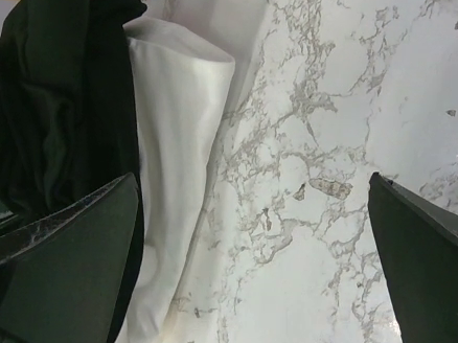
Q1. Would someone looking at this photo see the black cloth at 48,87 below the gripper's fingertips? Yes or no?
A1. no

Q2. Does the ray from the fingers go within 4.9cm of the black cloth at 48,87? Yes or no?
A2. no

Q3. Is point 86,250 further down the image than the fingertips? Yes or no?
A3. yes

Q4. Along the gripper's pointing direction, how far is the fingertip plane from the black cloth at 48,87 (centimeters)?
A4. 8.3cm

